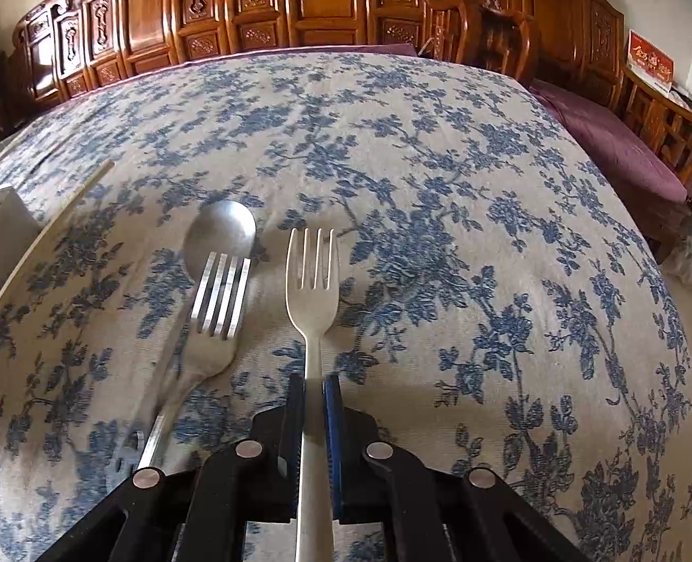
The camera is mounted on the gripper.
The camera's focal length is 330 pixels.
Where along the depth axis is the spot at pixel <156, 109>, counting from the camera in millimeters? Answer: 331
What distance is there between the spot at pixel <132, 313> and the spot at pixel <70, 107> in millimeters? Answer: 691
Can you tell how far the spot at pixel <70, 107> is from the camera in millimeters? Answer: 450
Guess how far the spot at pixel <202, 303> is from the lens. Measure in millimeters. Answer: 148
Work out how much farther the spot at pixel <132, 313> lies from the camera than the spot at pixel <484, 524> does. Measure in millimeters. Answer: 99
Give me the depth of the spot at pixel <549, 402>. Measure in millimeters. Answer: 125
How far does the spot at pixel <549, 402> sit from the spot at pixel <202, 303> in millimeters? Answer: 173
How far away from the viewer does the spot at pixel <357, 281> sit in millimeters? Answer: 164
